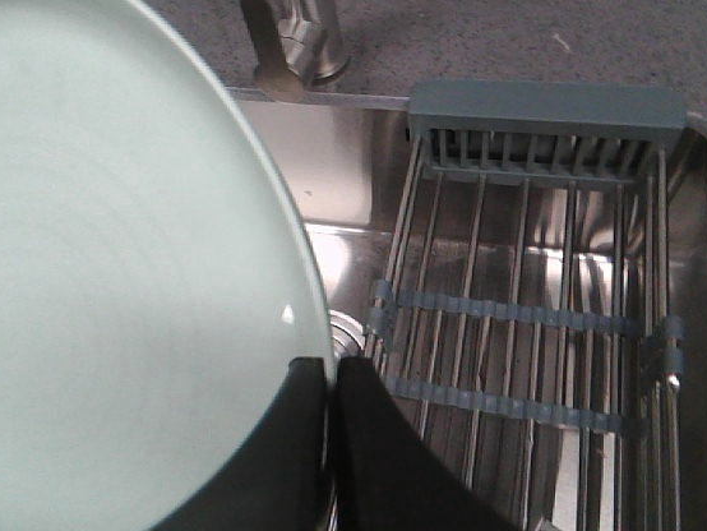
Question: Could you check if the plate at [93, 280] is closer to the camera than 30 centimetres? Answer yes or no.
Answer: yes

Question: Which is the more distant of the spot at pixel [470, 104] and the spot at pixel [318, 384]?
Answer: the spot at pixel [470, 104]

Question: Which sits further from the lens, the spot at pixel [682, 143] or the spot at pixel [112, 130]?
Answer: the spot at pixel [682, 143]

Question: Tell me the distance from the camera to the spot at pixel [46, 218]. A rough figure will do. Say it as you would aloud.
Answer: seventeen centimetres

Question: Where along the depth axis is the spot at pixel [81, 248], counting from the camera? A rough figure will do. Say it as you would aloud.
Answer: seventeen centimetres

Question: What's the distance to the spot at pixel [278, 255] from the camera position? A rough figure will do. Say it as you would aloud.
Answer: fifteen centimetres

